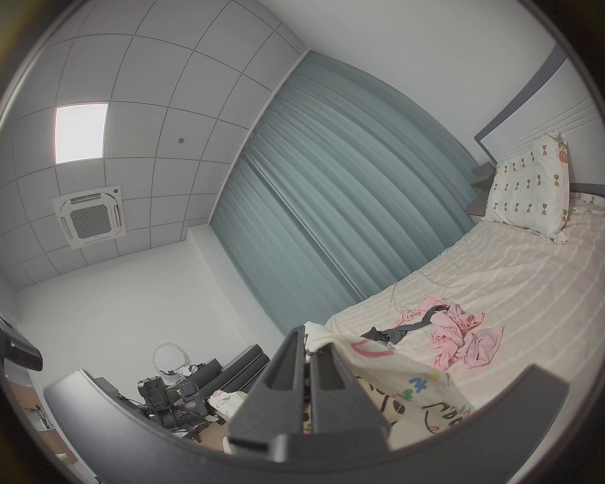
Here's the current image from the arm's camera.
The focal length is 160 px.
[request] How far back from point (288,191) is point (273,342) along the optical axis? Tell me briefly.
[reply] Compared with point (288,191), point (273,342) is farther from the lens by 50 centimetres.
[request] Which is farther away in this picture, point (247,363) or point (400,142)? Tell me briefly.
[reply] Depth comparison of point (247,363) and point (400,142): the farther is point (247,363).
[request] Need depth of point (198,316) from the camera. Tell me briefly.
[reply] The camera is separated from point (198,316) by 223 centimetres.
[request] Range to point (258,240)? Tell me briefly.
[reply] From where the picture was taken, point (258,240) is about 234 centimetres away.
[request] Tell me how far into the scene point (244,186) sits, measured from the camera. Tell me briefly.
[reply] The distance from the camera to point (244,186) is 227 centimetres.
